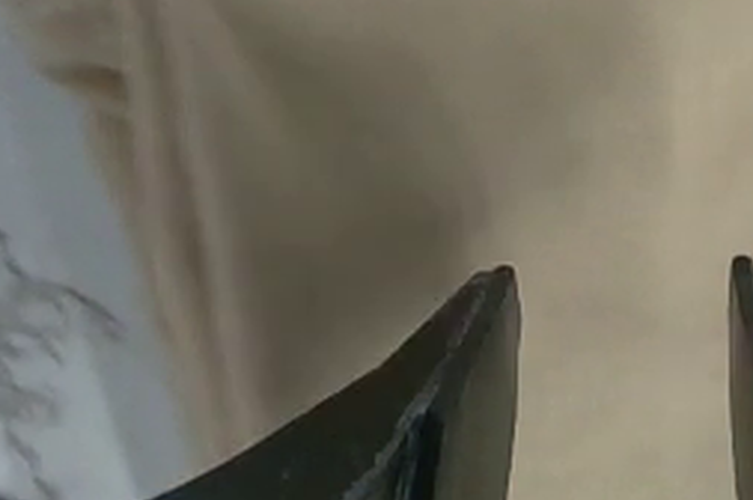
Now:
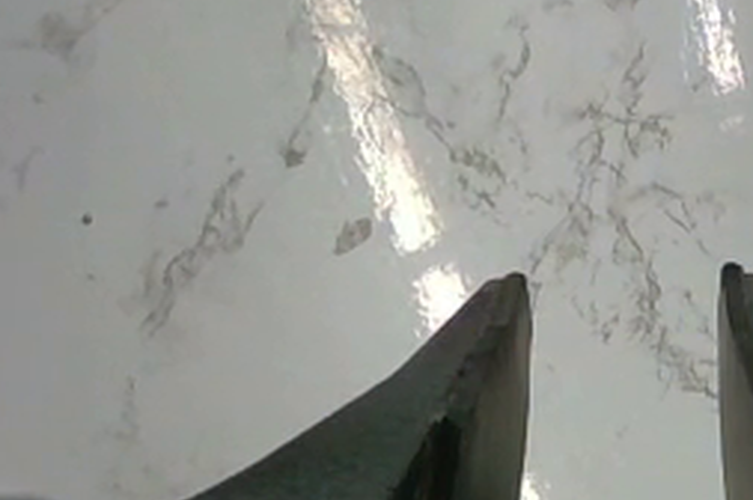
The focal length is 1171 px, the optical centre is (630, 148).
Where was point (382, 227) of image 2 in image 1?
out of view
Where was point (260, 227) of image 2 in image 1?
out of view
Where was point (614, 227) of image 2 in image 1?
out of view
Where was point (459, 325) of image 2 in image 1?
on the gripper
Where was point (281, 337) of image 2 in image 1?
out of view
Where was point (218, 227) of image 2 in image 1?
out of view
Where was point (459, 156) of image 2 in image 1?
out of view
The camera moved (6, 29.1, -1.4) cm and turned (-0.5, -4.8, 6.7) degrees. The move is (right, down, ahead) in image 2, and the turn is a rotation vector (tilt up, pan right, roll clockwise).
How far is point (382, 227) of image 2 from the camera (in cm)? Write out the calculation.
Same point in image 1: out of view, so can't triangulate
Depth ≈ 28.1 cm
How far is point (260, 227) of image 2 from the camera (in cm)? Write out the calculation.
Same point in image 1: out of view, so can't triangulate
Depth ≈ 26.5 cm
